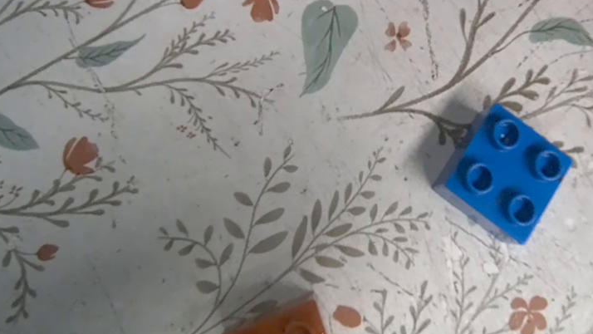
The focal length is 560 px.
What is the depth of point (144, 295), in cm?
18.2
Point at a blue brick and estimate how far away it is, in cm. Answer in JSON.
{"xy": [503, 175], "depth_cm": 17.9}
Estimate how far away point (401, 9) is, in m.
0.203
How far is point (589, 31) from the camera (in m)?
0.209
